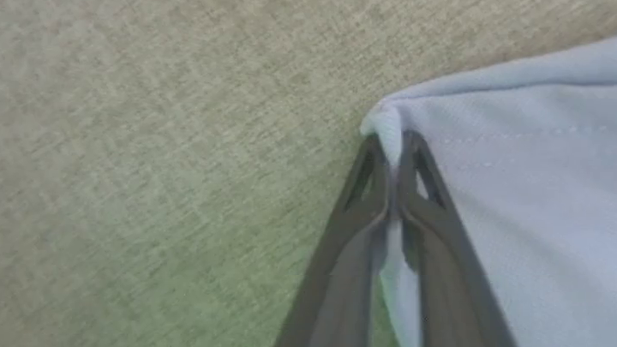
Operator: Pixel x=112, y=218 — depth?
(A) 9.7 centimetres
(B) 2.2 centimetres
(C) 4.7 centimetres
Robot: A
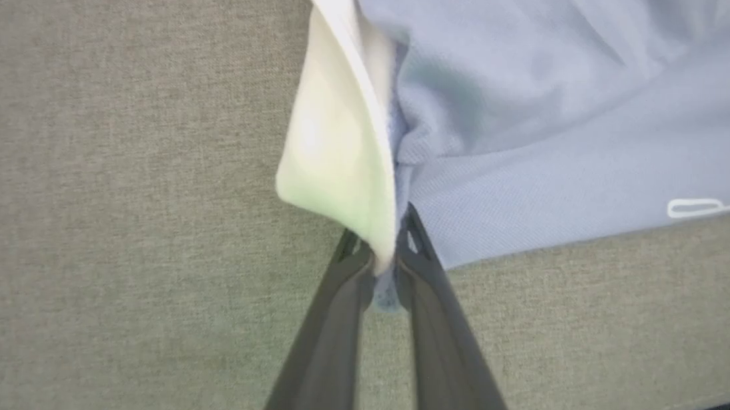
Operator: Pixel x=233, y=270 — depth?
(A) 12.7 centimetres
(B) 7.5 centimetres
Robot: A
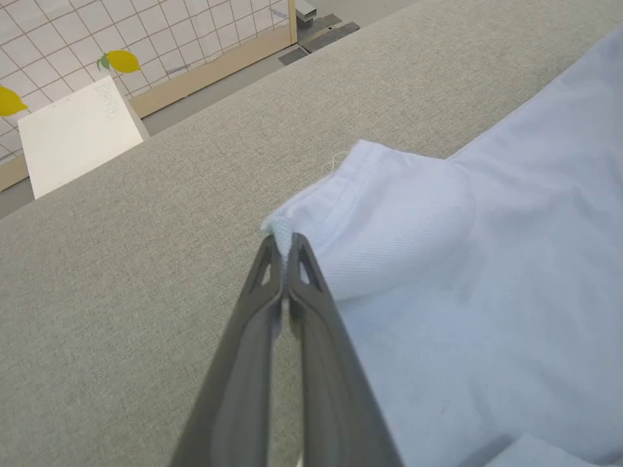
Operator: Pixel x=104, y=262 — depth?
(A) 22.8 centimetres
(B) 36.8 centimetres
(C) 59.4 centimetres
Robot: A
